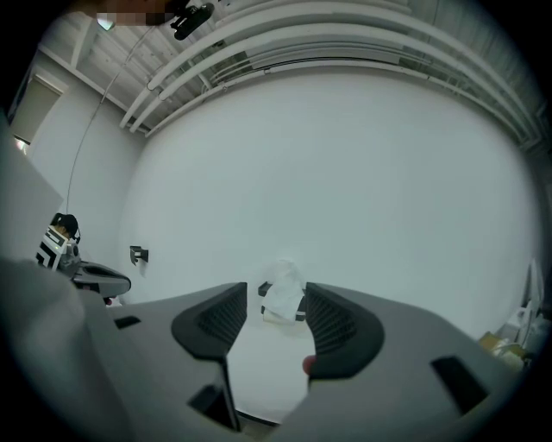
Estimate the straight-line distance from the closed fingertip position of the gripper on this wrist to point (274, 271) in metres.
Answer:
0.37

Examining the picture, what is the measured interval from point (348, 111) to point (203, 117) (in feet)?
3.55

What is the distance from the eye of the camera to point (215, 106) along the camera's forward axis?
83.3 centimetres

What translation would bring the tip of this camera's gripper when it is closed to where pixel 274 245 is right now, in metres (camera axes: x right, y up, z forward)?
(0.001, -0.045, 0.365)

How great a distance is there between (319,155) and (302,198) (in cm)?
20.1

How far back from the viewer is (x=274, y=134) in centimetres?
58.0

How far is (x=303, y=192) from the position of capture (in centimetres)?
48.1

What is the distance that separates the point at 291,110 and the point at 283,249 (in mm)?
724

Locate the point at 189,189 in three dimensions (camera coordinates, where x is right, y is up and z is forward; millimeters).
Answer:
(-512, 173, 673)

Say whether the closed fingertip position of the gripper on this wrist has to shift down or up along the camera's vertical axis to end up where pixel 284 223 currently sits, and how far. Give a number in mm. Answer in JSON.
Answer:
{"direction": "up", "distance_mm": 37}

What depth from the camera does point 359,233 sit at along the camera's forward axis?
0.40 meters

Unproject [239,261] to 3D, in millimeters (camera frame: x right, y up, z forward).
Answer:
(-149, -170, 498)

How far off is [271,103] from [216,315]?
0.97 meters

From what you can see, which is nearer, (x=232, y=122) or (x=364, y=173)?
(x=364, y=173)

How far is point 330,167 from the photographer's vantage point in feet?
1.54

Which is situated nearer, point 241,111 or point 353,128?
point 353,128

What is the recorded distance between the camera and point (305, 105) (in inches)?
22.51

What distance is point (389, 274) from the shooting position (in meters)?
0.34

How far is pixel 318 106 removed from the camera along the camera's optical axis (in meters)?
0.55

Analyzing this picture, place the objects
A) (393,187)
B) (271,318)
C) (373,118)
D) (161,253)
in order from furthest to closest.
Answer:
(161,253), (373,118), (393,187), (271,318)

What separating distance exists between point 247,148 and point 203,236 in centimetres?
48.2

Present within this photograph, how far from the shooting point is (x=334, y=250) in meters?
0.41

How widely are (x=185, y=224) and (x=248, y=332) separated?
1.995ft

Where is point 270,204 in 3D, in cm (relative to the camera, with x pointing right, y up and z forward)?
(-2.4, 5.8, 50.8)

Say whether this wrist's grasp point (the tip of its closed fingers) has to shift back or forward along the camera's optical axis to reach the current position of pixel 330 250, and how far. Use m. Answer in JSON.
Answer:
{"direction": "forward", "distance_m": 0.307}

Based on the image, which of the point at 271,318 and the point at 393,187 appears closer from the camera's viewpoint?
the point at 271,318

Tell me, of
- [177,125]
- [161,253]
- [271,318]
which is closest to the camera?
[271,318]
